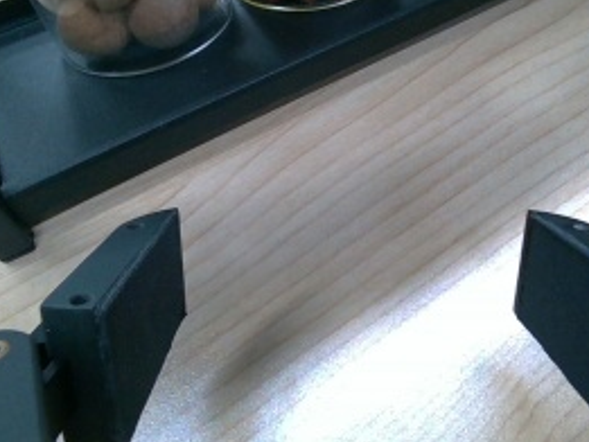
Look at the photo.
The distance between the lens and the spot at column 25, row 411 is 5.3 cm.
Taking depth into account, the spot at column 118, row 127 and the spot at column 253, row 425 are 10.8 cm apart.
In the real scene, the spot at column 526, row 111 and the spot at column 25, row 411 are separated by 16.9 cm, point to point.
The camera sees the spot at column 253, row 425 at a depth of 12.1 cm.
